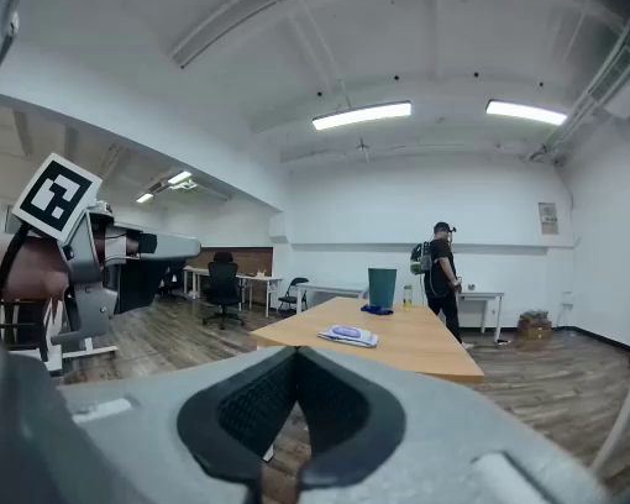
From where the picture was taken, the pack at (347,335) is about 0.66 m away.
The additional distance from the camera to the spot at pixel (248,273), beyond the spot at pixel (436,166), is 1.21 m.
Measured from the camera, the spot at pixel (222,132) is 2.14 m away.
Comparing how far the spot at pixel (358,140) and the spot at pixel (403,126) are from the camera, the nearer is the spot at pixel (403,126).
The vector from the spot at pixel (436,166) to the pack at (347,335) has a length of 3.53 m.
